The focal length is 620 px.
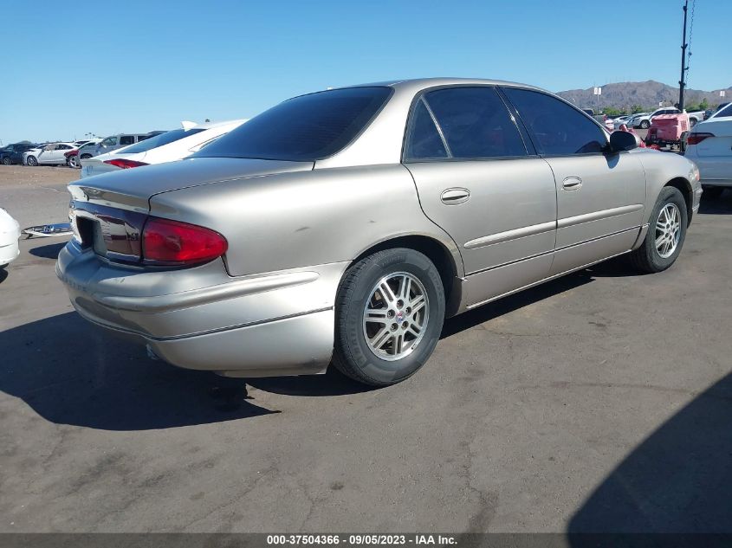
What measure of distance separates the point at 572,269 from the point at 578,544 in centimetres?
264

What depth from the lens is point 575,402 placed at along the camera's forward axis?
3146mm

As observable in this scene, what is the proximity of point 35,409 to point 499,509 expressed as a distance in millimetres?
2485

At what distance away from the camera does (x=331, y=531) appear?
226cm

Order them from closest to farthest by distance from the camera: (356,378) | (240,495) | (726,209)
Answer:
(240,495) → (356,378) → (726,209)

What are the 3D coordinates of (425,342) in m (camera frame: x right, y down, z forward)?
(0.34, 0.38, 3.50)

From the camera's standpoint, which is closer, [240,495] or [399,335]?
[240,495]

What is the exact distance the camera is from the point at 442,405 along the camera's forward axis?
3188 mm

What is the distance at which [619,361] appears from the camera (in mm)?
3609

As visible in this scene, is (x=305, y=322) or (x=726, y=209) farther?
(x=726, y=209)

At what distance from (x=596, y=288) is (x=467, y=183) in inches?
81.5

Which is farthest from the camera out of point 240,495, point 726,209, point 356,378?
point 726,209

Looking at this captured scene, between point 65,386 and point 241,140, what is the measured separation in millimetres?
1774

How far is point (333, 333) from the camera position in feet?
9.92

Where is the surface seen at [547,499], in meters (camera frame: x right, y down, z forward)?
(0.70, 0.86, 2.39)

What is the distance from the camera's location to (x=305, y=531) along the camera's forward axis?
227 cm

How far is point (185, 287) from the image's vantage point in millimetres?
2662

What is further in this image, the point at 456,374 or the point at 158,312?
the point at 456,374

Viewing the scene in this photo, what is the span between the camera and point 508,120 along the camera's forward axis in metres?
4.05

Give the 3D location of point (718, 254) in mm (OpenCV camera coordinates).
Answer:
(3374, -182, 5965)

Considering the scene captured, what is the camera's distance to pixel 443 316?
11.7ft

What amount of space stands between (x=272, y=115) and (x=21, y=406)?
7.40 ft

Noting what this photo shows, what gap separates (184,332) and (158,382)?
1083mm
